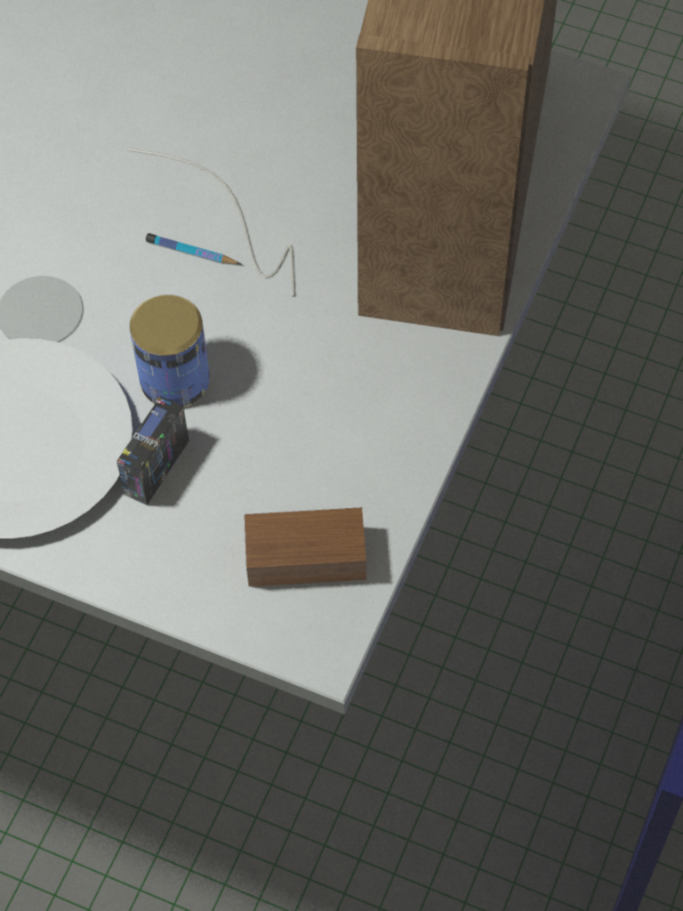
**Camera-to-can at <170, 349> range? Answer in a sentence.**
The range from the camera to the can at <170, 349> is 6.2 feet.

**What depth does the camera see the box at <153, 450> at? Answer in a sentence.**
The distance between the lens and the box at <153, 450> is 6.1 feet.

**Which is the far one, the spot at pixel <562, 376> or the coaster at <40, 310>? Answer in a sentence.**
Of the spot at pixel <562, 376> and the coaster at <40, 310>, the one farther from the camera is the spot at pixel <562, 376>.

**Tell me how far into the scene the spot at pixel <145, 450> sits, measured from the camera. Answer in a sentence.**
From the viewpoint of this photo, the spot at pixel <145, 450> is 6.1 feet away.

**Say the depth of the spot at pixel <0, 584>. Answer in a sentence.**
The depth of the spot at pixel <0, 584> is 9.3 feet.

